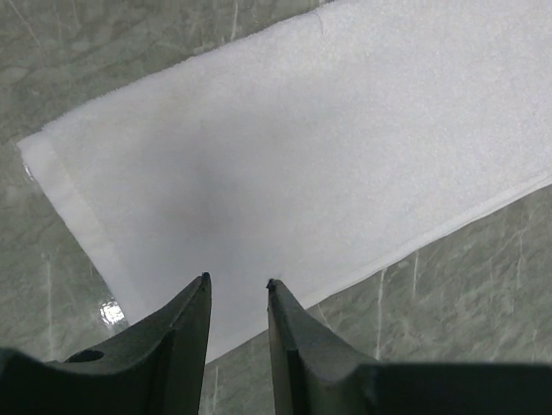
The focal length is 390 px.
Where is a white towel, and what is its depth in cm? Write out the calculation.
Location: (309, 151)
Edge pixels: (270, 27), (392, 262)
Size in pixels = √((392 − 270)² + (262 − 27)²) = 265 px
Physical size ≈ 18.0 cm
Depth = focal length × physical size ÷ size in pixels = 390 × 18.0 ÷ 265 = 26.5 cm
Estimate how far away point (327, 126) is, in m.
0.254
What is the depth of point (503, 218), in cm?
31.4
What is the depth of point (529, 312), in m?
0.341
